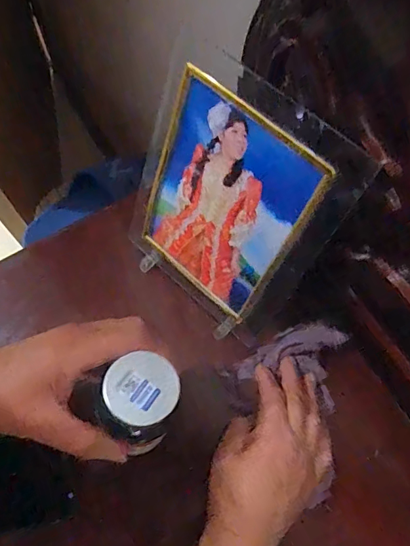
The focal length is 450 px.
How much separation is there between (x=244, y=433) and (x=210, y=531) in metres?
0.074

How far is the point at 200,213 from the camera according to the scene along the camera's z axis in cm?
40.9

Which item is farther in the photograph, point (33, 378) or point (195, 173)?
point (195, 173)

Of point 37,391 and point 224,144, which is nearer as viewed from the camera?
point 37,391

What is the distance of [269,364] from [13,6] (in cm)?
41.9

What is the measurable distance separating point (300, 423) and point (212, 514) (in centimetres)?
10.1

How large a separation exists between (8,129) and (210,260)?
40.1 centimetres

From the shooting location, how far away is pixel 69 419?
287 millimetres

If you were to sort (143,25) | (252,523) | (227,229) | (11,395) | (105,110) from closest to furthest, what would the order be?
(11,395) → (252,523) → (227,229) → (143,25) → (105,110)

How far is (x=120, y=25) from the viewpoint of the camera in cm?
51.8

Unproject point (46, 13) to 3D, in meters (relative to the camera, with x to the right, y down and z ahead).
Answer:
(-0.157, -0.257, 0.457)

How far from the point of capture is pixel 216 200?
39.3 centimetres

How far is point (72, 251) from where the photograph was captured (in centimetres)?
49.1

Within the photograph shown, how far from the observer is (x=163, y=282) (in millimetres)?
480

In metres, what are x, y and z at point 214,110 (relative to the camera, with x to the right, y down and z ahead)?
(0.007, -0.122, 0.346)

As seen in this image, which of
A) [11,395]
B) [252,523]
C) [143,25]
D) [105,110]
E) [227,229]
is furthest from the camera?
[105,110]

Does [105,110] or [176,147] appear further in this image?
[105,110]

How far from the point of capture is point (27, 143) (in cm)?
67.3

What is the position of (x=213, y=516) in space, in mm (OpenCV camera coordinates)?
(6, 180, 330)

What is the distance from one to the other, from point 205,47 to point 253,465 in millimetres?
417

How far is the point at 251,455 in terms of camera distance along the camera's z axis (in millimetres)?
346

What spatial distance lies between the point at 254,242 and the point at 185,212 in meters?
0.075

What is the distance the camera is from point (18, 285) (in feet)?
1.604
